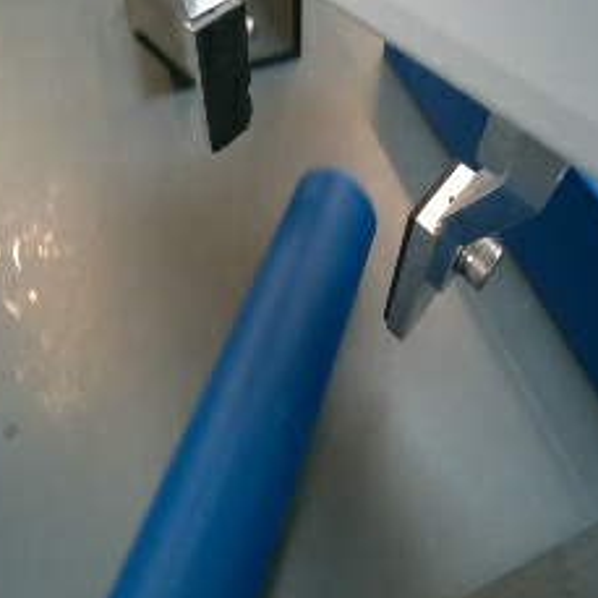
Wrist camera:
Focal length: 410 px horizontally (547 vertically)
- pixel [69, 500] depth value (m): 0.153
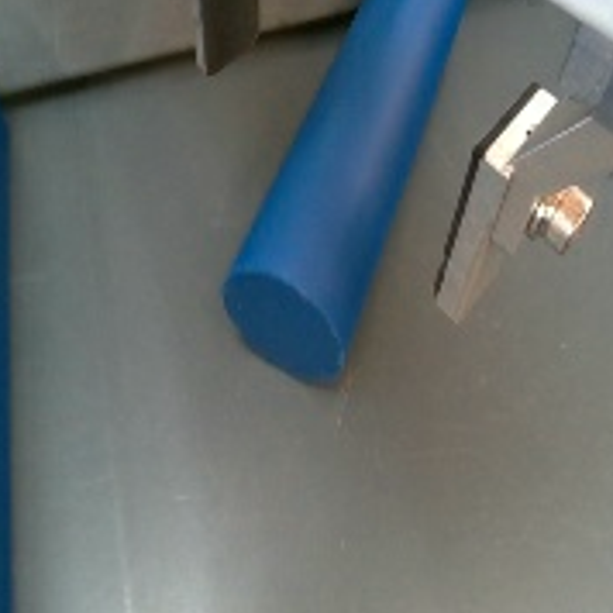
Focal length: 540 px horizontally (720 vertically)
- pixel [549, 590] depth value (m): 0.155
